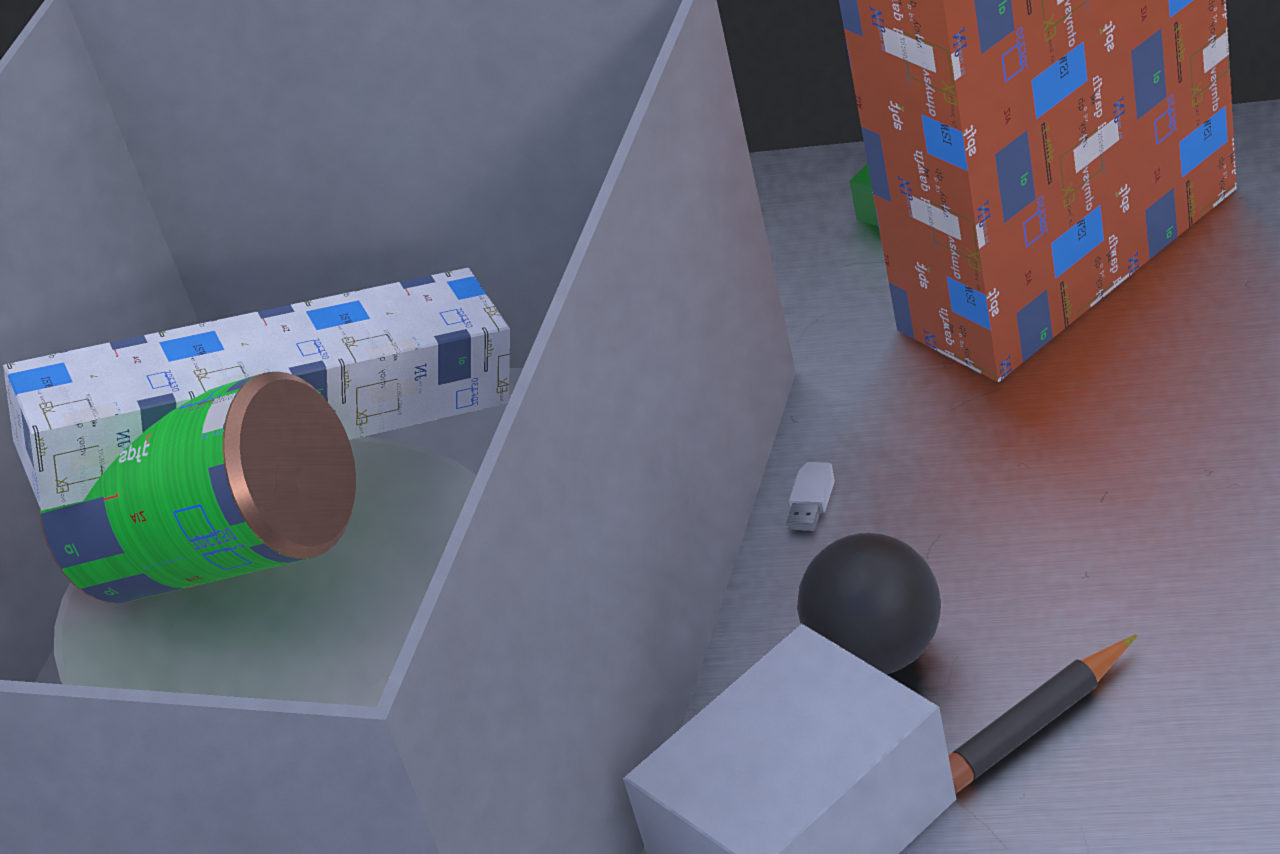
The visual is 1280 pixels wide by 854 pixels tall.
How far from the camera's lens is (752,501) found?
1107 mm

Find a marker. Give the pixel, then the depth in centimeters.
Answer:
(1031, 714), 97.4 centimeters

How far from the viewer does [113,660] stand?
3.350 feet

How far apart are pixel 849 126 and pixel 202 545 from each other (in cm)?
81.9

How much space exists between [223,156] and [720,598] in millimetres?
311

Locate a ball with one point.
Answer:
[872,599]

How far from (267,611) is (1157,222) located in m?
0.44

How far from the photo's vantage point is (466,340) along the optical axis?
1.03 m

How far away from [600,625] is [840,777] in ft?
0.34

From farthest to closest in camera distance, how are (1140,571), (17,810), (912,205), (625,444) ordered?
(912,205), (1140,571), (625,444), (17,810)

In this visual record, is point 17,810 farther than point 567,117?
No

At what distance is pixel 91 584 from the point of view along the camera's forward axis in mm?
1017

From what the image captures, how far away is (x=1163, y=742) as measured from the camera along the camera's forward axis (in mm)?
967

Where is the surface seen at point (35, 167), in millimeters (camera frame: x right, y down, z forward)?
(-261, -112, 1101)

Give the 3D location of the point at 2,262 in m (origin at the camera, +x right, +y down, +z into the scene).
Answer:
(-0.270, -0.070, 1.079)

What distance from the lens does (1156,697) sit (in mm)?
984

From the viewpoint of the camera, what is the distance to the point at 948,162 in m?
1.06

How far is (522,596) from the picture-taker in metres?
0.85

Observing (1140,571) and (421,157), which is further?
(421,157)
